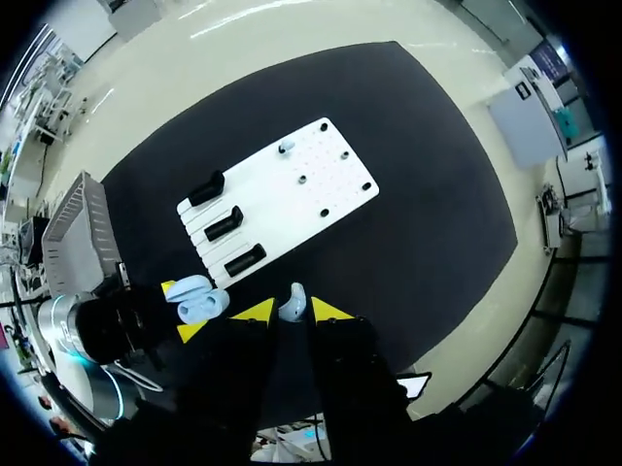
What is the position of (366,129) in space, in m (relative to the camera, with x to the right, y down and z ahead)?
(0.118, -0.171, 0.319)

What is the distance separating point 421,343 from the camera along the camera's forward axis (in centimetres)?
29.0

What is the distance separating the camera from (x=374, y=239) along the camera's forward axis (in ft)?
0.998

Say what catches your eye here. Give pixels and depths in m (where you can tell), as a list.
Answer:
- black stands (224, 223): 0.277 m
- small pale earbud (293, 304)

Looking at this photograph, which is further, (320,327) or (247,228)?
(247,228)

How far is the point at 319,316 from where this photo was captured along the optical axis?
9.3cm

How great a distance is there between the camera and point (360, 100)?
32.4cm

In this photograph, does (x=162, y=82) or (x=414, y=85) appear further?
(x=162, y=82)

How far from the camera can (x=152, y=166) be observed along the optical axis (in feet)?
1.014

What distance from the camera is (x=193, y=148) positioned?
313mm

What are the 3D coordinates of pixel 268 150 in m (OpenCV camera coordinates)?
(-0.049, -0.121, 0.309)

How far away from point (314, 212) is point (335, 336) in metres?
0.233

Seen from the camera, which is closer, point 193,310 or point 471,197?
point 193,310

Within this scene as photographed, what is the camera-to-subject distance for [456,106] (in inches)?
13.05

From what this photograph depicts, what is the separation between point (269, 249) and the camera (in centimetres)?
29.6

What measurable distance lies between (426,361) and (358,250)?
1022 millimetres

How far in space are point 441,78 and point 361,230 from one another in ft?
1.786

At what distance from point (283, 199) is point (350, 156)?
5.04 inches
